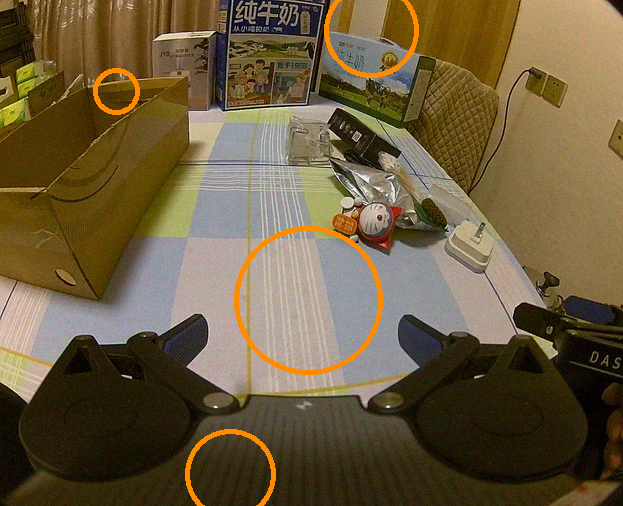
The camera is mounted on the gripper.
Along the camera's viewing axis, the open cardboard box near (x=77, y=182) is 174 mm out.
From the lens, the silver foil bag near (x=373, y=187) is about 390 mm away.
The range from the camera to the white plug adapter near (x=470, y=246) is 339 mm.
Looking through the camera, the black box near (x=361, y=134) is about 455 mm away.
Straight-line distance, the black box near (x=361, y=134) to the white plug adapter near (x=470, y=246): 252 mm.
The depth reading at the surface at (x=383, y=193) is 385 mm.
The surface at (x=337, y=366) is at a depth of 233 mm.
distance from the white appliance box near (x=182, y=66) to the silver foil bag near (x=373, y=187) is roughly 486 mm
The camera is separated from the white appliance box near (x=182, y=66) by 498 mm.
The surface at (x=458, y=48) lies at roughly 715 mm from the camera.
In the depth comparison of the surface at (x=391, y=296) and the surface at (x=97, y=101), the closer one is the surface at (x=391, y=296).
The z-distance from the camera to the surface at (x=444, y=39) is 689 mm.
